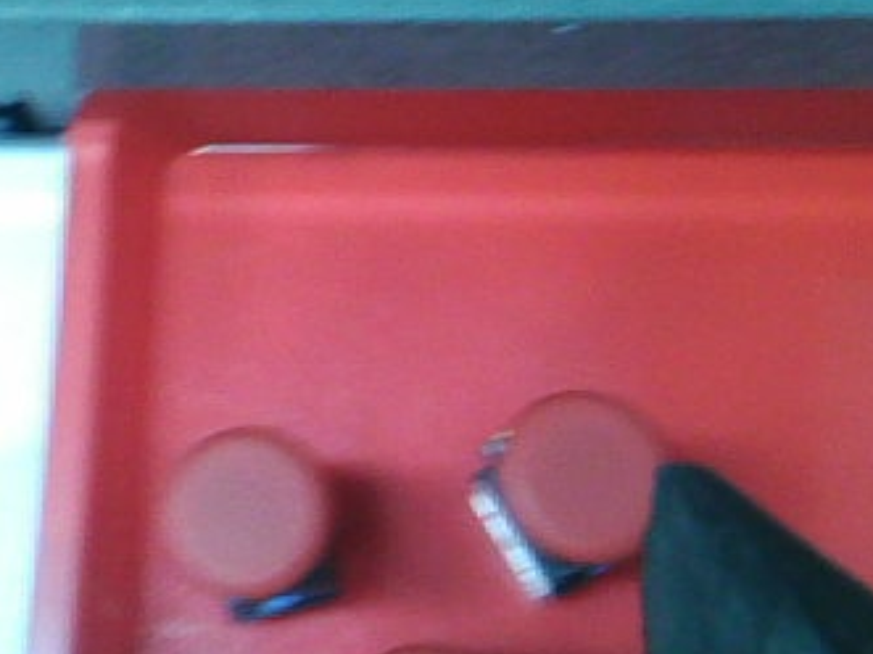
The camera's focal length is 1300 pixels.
[request] Going by the picture, should the red tray @ (x=858, y=296) be shifted right or left to make it more off-centre? Format: JSON
[reply] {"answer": "right"}
[request] Does hugging the left side of the frame give more or less clearance from the red button @ (x=249, y=510) than hugging the right side? Format: JSON
[reply] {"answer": "less"}
[request] Would taping a card over the left half of the image leave the red tray @ (x=858, y=296) mostly uncovered? Format: JSON
[reply] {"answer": "yes"}
